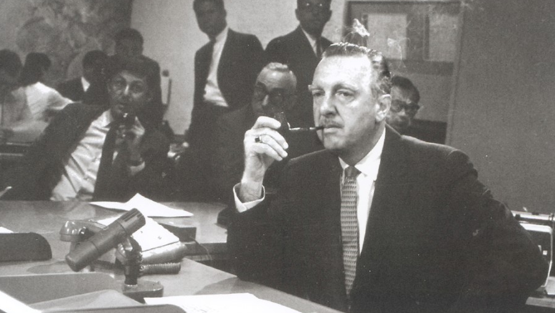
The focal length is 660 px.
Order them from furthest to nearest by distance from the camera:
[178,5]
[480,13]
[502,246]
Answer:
[178,5]
[480,13]
[502,246]

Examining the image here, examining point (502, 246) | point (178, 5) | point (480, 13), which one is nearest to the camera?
point (502, 246)

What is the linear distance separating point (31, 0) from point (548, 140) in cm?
236

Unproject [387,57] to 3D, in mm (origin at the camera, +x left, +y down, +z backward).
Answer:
(-505, -453, -3050)

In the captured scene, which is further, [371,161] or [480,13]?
[480,13]

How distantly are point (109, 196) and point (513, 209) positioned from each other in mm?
1878

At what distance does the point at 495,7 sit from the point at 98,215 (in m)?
1.87

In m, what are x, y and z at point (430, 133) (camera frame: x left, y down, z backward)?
(-0.69, -0.10, -3.00)

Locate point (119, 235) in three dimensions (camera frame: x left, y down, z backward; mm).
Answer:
(345, 172, -1443)

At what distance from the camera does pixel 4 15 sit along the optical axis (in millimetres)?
2983

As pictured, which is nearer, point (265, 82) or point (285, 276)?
point (285, 276)

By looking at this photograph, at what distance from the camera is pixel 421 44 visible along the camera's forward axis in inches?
119

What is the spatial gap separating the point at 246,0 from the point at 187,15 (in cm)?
32

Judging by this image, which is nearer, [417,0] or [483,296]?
[483,296]

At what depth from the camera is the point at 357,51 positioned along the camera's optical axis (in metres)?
2.13

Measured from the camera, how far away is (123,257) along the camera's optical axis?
5.01ft

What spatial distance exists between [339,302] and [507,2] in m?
1.58

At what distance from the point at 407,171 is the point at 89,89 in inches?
71.9

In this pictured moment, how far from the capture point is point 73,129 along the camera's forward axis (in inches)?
126

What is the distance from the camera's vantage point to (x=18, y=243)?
1748 mm

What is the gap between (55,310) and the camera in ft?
3.37

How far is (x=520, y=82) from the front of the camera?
9.12 ft

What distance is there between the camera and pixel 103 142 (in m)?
3.29
